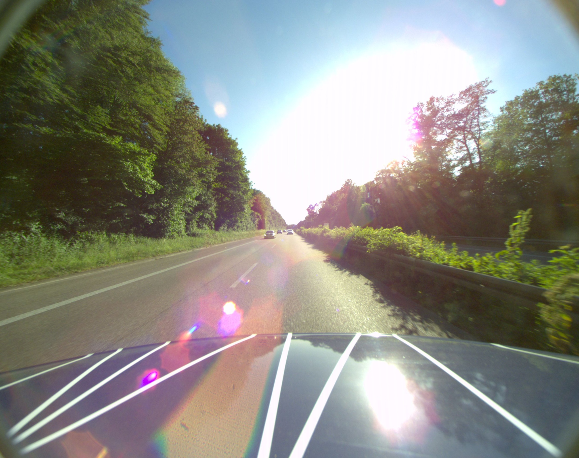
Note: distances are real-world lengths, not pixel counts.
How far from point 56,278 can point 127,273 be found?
1.97 meters

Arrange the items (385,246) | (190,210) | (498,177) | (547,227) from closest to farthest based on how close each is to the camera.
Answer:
(385,246) → (547,227) → (190,210) → (498,177)

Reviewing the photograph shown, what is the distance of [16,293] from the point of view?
609cm

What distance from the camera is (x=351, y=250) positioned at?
9.86 meters

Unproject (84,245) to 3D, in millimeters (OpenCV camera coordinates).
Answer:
(-11808, 835, 11639)

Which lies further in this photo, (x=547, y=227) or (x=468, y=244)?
(x=468, y=244)

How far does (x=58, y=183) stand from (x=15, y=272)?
7.10m

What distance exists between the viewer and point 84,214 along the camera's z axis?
12.9m

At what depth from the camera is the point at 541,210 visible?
52.0 feet

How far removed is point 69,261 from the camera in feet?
28.7

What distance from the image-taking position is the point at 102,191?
13.0m

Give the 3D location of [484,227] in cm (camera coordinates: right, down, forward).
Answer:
(1913, -38, 2008)

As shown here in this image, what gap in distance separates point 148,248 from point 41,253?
22.5 feet

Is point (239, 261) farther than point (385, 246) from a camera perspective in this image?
Yes

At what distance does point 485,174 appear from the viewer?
83.7ft

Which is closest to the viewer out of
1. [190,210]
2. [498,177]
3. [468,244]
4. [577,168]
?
[577,168]

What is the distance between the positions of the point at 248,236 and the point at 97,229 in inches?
1039

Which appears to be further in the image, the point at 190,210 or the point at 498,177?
the point at 498,177

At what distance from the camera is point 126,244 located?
13.8 metres

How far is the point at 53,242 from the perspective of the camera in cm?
933

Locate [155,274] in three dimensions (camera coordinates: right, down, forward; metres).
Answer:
(-5.43, 1.76, 8.18)

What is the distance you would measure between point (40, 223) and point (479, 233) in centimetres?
3421

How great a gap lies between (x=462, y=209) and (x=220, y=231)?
3370cm
